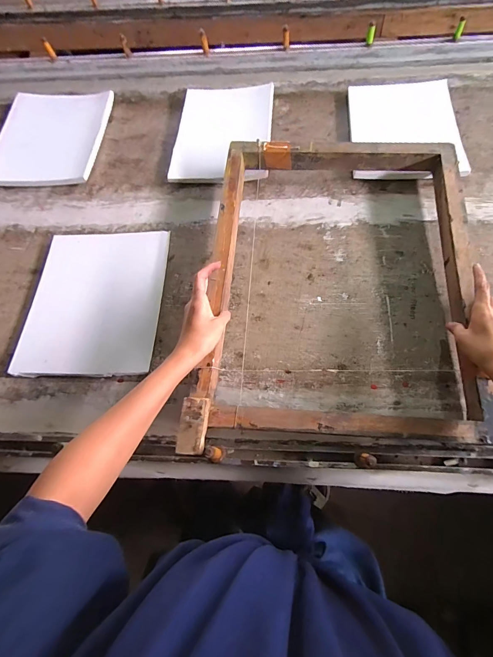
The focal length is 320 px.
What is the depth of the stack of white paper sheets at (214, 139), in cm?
67.4
